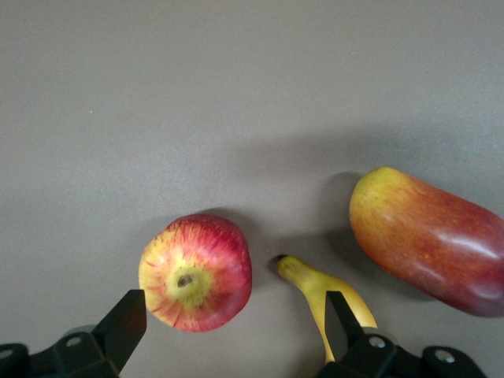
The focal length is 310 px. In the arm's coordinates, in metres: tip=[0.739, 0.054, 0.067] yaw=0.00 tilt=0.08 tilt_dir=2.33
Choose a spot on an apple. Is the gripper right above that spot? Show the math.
Apple: at (194, 269)
Going straight down, the gripper lands at: (237, 300)
Gap right in the picture ~ -0.023 m
Gap up in the picture ~ 0.019 m
Picture right, in the arm's axes = (cos(yaw), sin(yaw)) = (cos(0.00), sin(0.00)) = (1.000, 0.000)
Picture up, in the arm's axes = (-sin(yaw), cos(yaw)) = (0.000, 1.000)
Move = gap right * picture right + gap up * picture up = -0.023 * (1.000, 0.000) + 0.019 * (0.000, 1.000) = (-0.023, 0.019) m
New position = tip + move = (0.739, 0.054) + (-0.023, 0.019) = (0.716, 0.073) m
Distance to move = sqrt((-0.023)**2 + 0.019**2) = 0.030 m
Lined up (within 0.02 m)? 0.030 >= 0.02, so no
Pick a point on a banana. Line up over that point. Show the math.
Banana: at (313, 283)
Going straight down, the gripper lands at: (237, 300)
Gap right in the picture ~ 0.049 m
Gap up in the picture ~ -0.003 m
Picture right, in the arm's axes = (cos(yaw), sin(yaw)) = (cos(0.00), sin(0.00)) = (1.000, 0.000)
Picture up, in the arm's axes = (-sin(yaw), cos(yaw)) = (0.000, 1.000)
Move = gap right * picture right + gap up * picture up = 0.049 * (1.000, 0.000) + (-0.003) * (0.000, 1.000) = (0.049, -0.003) m
New position = tip + move = (0.739, 0.054) + (0.049, -0.003) = (0.788, 0.051) m
Distance to move = sqrt(0.049**2 + (-0.003)**2) = 0.049 m
Already lined up (within 0.02 m)? 0.049 >= 0.02, so no
